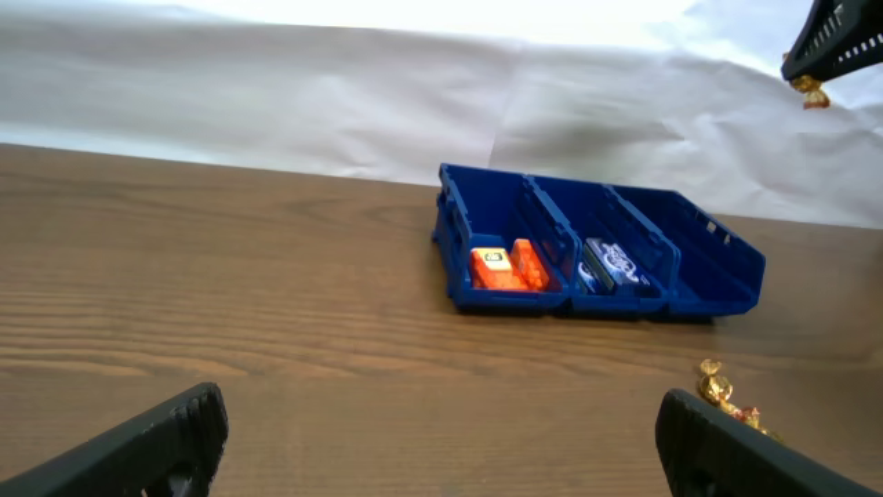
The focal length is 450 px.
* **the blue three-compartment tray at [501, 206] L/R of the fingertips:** Right.
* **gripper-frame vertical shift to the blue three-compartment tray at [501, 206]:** Down: 11.2 centimeters.
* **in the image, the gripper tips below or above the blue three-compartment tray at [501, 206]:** Below.
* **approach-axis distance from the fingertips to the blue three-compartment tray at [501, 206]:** 41.5 centimeters.
